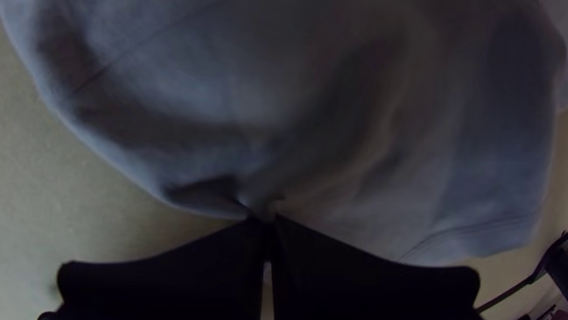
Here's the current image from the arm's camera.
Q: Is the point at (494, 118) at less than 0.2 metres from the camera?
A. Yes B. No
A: A
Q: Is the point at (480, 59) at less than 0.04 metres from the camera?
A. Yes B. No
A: B
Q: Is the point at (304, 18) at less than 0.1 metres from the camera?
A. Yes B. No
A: A
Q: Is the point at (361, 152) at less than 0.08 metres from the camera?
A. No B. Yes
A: A
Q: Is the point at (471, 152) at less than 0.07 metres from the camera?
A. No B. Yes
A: A
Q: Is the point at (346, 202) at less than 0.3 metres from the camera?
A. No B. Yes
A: B
